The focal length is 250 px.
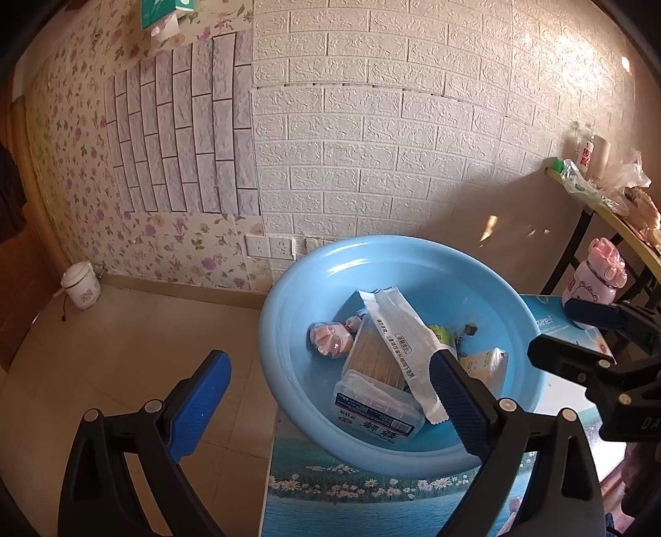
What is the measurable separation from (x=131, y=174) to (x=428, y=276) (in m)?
1.033

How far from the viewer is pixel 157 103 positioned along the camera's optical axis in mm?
514

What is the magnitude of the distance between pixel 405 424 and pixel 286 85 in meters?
0.718

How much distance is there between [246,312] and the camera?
3.493 ft

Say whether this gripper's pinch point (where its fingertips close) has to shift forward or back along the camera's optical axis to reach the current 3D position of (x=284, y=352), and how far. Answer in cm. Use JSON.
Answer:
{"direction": "forward", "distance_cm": 5.0}

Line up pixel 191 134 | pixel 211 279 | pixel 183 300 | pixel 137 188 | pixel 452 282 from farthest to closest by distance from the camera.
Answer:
pixel 183 300 → pixel 211 279 → pixel 137 188 → pixel 191 134 → pixel 452 282

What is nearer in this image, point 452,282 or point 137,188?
point 452,282

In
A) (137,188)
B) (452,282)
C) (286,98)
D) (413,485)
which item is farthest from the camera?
(137,188)

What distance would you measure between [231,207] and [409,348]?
73.4 cm

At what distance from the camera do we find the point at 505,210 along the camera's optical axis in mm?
645

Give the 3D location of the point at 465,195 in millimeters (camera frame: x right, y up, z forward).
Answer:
(398, 249, 643)

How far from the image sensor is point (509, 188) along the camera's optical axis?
1.960 feet

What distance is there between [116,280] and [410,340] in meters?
1.534

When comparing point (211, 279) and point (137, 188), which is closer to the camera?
point (137, 188)

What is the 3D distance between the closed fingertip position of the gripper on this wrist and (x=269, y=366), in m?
0.053

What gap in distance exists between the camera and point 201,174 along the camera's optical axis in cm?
68.4

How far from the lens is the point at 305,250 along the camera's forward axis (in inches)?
33.15

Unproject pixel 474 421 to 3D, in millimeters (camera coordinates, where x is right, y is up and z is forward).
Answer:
(49, -48, 66)

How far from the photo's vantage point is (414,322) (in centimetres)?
24.0

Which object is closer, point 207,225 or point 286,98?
point 286,98

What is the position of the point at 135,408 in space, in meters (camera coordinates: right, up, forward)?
(-0.764, -0.502, 0.684)

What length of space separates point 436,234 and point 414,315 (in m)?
0.579

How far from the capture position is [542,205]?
600 millimetres

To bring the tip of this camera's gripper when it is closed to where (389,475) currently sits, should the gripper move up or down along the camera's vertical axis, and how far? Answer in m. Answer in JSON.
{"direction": "down", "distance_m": 0.071}

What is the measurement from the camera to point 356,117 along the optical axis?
55.0 cm

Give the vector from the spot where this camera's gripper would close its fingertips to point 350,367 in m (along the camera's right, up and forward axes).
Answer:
(0.019, -0.046, 0.098)

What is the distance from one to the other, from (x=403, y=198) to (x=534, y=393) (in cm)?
64.2
